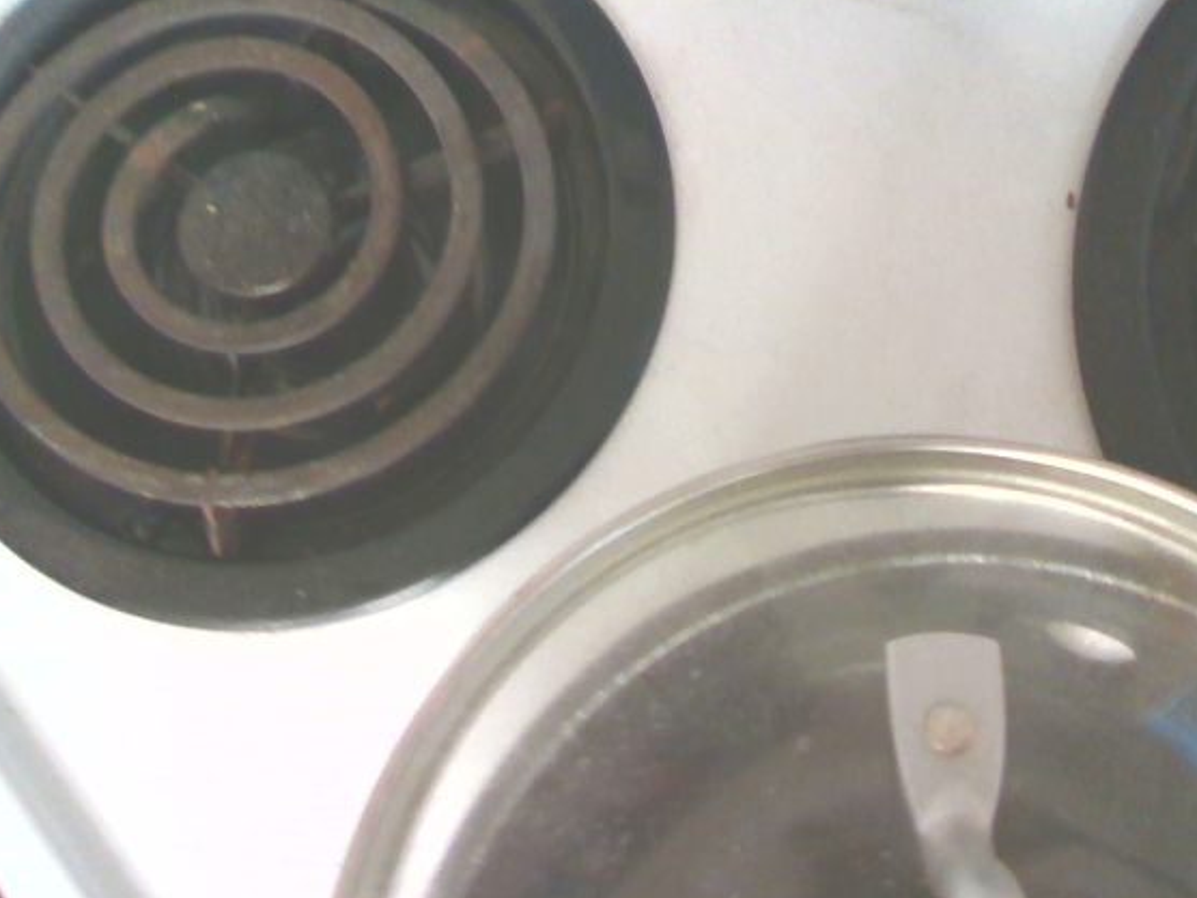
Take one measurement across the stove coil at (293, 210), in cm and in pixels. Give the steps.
True size ≈ 13.5 cm
Opposite edges: (15, 422), (500, 54)
Size in pixels = √((500 - 15)² + (422 - 54)²) = 609 px
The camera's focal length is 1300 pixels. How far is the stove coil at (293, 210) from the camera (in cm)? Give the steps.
Depth = focal length × true size / size in pixels = 1300 × 13.5 / 609 = 28.8 cm
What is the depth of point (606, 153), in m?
0.298
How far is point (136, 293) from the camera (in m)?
0.292
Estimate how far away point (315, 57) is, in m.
0.303
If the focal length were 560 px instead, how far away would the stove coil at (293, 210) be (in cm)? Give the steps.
Depth = focal length × true size / size in pixels = 560 × 13.5 / 609 = 12.4 cm
